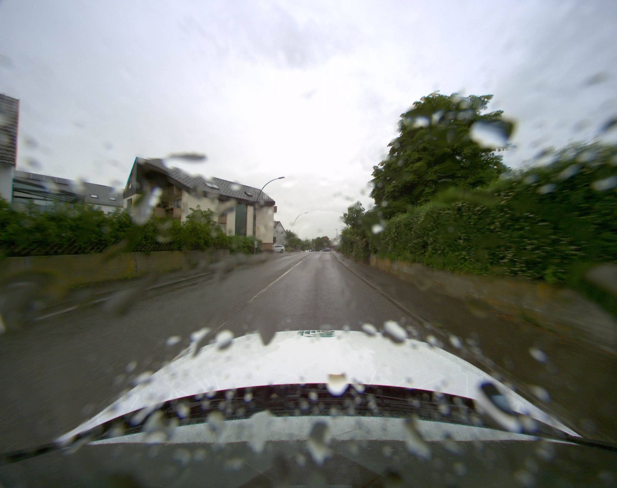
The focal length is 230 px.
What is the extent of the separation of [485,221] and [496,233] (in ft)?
1.20

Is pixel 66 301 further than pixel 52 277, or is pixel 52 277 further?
pixel 52 277

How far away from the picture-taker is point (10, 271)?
5.93 metres

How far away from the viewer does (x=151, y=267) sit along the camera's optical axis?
10.6 meters

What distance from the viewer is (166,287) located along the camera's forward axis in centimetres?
848

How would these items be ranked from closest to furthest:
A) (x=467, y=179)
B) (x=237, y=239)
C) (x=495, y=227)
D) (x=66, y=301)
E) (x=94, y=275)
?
(x=495, y=227)
(x=66, y=301)
(x=94, y=275)
(x=467, y=179)
(x=237, y=239)

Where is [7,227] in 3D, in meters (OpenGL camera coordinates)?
(-8.27, 0.40, -6.26)

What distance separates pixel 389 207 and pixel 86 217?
15.4 meters

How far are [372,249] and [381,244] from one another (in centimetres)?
183

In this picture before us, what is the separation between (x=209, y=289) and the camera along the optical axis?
8109 mm

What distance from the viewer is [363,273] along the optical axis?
1148 centimetres

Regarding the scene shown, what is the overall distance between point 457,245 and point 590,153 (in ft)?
10.7

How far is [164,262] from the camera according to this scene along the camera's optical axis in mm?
11466

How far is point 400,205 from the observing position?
15067mm

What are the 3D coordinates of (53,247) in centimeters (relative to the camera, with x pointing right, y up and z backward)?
(-760, -14, -677)

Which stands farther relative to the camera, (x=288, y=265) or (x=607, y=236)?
(x=288, y=265)

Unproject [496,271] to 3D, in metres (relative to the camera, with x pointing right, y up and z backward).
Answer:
(3.82, -0.59, -4.79)

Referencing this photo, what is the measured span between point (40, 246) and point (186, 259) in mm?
6807

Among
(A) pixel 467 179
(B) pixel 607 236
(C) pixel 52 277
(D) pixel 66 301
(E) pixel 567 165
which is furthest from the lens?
(A) pixel 467 179

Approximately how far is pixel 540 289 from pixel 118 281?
12114 mm

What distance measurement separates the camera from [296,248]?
6762cm

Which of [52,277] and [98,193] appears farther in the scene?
[98,193]

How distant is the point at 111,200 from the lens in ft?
121
